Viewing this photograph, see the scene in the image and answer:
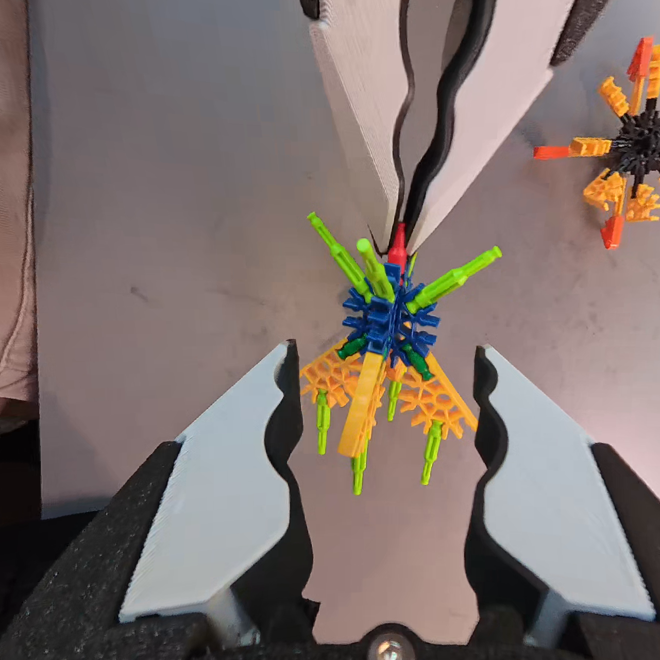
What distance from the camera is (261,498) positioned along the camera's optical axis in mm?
77

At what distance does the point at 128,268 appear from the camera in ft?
0.758

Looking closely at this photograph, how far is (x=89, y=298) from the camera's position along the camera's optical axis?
9.29 inches

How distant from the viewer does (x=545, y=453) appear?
0.080m

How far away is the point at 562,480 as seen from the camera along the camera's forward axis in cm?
7.3

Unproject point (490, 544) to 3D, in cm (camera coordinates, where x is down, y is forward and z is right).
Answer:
(3.6, 6.2, 2.7)

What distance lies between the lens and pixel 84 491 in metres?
0.257

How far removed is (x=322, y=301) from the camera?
220 mm

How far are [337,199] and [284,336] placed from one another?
2.85 inches

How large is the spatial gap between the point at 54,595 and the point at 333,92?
12.2 cm

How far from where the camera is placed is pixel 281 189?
21.4 cm

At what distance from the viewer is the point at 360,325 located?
0.159m

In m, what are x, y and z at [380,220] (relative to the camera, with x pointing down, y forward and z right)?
(-0.034, 0.139, 0.018)

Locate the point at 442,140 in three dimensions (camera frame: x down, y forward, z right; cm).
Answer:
(-5.3, 12.4, 3.3)

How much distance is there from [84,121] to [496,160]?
0.188m
